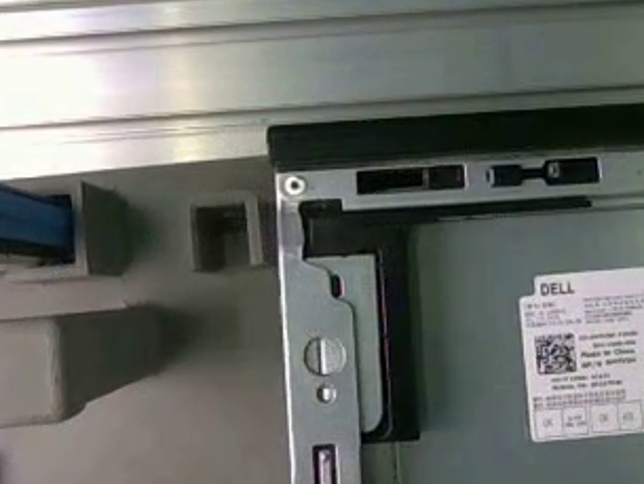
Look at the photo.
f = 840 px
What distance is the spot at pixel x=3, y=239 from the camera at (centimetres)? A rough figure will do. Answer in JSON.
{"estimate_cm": 28}

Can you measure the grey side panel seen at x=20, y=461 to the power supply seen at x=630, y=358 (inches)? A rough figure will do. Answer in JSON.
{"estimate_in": 11}

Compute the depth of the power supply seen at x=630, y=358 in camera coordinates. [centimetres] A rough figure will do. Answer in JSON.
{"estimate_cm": 21}

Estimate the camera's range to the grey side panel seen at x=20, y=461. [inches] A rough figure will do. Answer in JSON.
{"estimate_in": 15}

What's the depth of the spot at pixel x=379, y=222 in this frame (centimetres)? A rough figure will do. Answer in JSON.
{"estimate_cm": 21}

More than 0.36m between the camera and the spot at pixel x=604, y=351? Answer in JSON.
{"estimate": false}

